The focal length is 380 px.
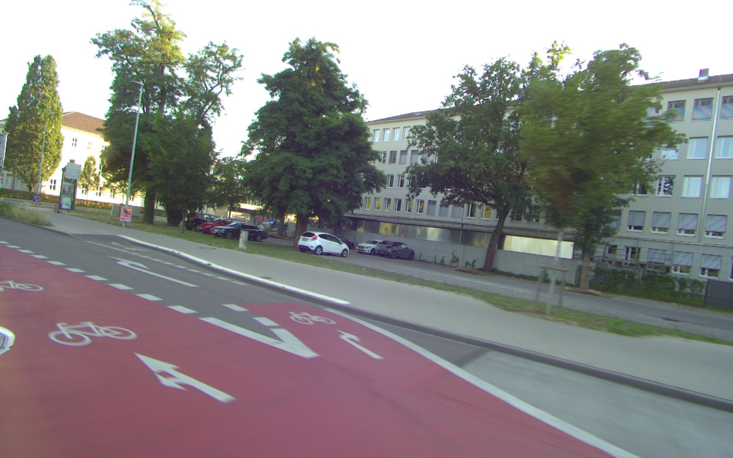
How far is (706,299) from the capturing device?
24.6m

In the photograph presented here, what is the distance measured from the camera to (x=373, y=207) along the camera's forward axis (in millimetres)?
54445

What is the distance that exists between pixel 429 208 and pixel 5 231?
40.8 meters

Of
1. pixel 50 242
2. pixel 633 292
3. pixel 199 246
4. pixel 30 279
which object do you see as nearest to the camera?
pixel 30 279

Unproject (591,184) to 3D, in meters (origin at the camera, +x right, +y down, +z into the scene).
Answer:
(5.77, -1.36, 9.75)

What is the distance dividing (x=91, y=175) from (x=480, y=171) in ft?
219

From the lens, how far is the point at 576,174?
936 centimetres

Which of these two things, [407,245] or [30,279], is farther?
[407,245]

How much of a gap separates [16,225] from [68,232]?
308cm

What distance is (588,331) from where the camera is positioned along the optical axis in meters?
8.74

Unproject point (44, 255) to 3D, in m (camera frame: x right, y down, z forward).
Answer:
(-8.30, 0.40, 9.64)

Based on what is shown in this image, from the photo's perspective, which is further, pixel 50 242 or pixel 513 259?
pixel 513 259

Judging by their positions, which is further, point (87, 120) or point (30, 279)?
point (87, 120)

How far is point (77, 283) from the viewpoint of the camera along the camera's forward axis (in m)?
6.92

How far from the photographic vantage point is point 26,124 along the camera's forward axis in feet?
186

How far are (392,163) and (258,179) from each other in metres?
29.6

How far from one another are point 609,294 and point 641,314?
1063cm

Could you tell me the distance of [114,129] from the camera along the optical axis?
28.3 m

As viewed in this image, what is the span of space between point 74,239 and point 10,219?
26.9 feet

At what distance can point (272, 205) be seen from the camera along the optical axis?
26567mm

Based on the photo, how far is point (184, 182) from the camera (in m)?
24.1

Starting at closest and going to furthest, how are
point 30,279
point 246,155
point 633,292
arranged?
point 30,279 → point 633,292 → point 246,155

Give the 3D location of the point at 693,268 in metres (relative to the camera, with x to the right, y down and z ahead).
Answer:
(27.50, 2.42, 31.86)
